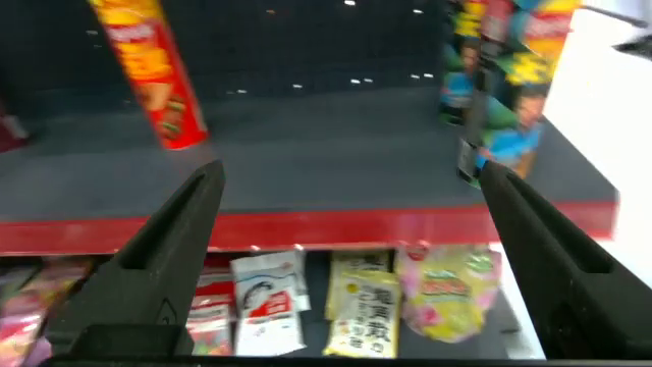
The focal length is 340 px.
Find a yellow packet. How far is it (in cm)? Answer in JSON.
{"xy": [365, 322], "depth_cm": 64.4}
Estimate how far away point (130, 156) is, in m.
0.46
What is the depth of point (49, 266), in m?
0.87
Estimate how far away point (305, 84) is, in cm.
56.1
